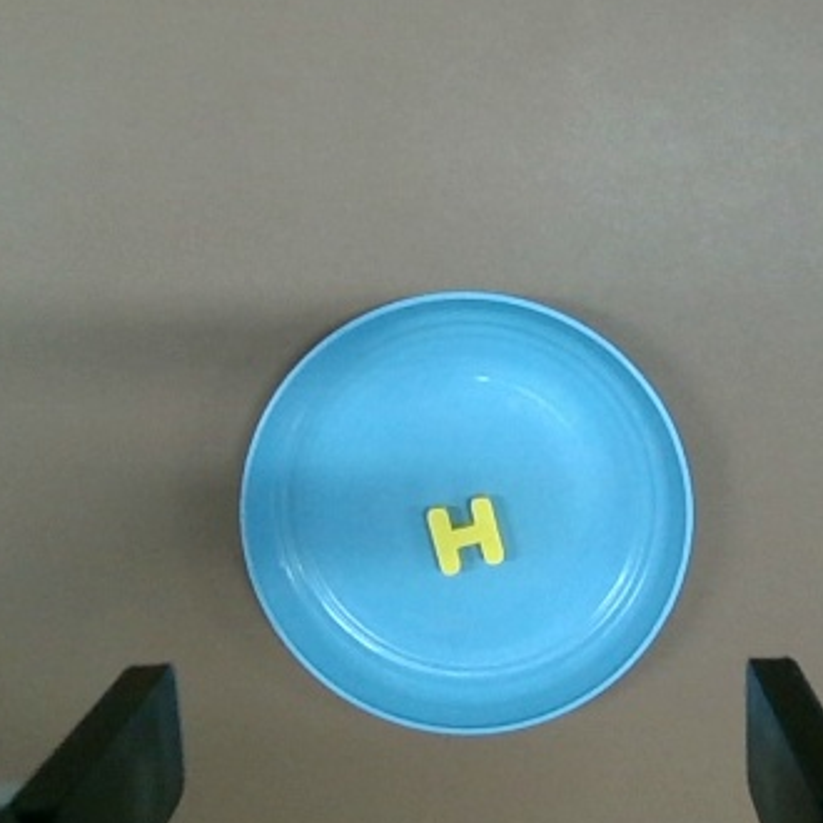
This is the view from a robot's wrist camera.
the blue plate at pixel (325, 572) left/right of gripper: Left.
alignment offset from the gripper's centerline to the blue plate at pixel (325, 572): 3 inches to the left, 3 inches down.
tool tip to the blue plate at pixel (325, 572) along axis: 10 inches.
